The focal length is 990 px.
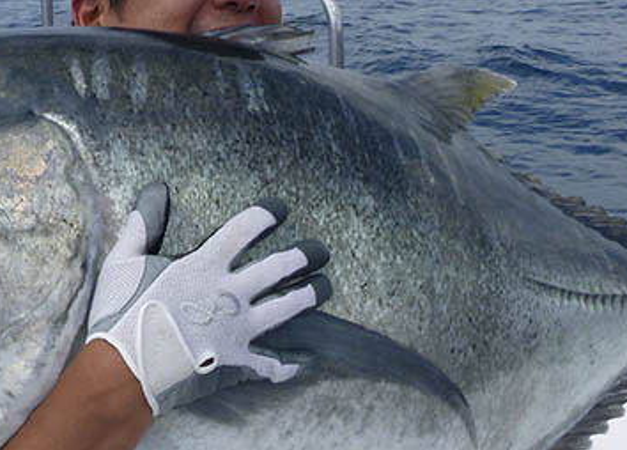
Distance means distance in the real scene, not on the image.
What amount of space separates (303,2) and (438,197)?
49.0 ft

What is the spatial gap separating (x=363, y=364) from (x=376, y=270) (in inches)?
5.4

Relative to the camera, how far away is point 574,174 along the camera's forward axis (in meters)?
9.90

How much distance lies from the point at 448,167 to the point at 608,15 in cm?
1619

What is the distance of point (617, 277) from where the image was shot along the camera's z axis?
6.35ft

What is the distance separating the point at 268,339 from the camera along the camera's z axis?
54.2 inches

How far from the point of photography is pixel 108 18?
1.92m

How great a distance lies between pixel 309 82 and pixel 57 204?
475mm

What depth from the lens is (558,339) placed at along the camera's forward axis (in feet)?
5.90

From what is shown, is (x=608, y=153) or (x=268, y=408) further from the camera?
(x=608, y=153)

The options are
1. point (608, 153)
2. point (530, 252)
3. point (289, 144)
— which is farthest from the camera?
point (608, 153)

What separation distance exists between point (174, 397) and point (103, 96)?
41cm

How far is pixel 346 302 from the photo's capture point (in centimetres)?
144

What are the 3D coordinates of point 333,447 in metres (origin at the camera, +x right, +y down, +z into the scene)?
(0.03, 0.31, 1.43)

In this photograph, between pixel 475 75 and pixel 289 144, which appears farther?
pixel 475 75

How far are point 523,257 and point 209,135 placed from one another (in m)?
0.64

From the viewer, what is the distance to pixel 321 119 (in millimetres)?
1497

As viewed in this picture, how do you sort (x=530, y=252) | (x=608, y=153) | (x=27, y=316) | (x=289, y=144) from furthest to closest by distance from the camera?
(x=608, y=153), (x=530, y=252), (x=289, y=144), (x=27, y=316)

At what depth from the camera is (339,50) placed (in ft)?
11.3

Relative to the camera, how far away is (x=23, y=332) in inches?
47.8

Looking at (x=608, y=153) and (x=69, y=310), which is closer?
(x=69, y=310)

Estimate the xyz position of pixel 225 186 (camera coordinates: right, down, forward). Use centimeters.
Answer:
(-12, -5, 138)

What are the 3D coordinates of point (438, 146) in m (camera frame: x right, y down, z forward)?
(0.21, -0.13, 1.68)
